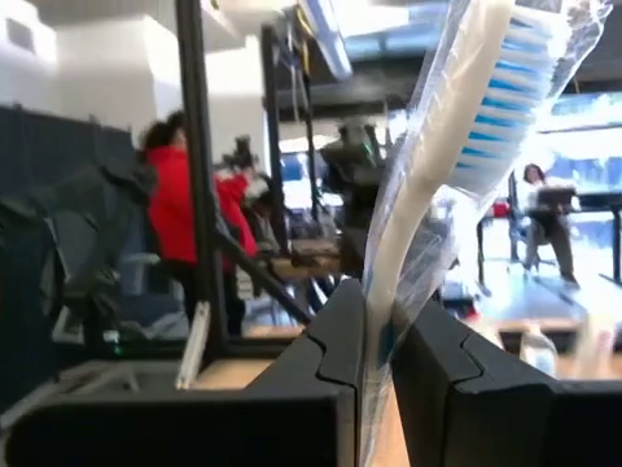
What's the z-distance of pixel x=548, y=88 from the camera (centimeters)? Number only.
7.3
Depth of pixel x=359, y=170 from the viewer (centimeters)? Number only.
47.7
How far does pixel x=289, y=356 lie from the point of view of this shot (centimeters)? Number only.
6.8
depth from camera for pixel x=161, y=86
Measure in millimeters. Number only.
3711
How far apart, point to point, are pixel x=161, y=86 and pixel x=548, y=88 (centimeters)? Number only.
406.6
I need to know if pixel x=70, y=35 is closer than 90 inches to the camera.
No
